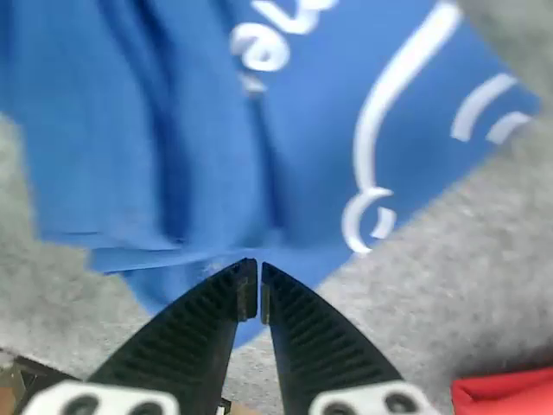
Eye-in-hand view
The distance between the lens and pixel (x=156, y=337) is 9.0 cm.
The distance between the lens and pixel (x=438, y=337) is 21.2 cm.
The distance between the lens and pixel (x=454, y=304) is 19.6 cm.
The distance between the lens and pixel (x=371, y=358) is 8.7 cm.
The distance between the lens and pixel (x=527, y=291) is 18.9 cm.
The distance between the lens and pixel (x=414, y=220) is 16.7 cm.
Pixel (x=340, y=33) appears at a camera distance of 12.0 cm.
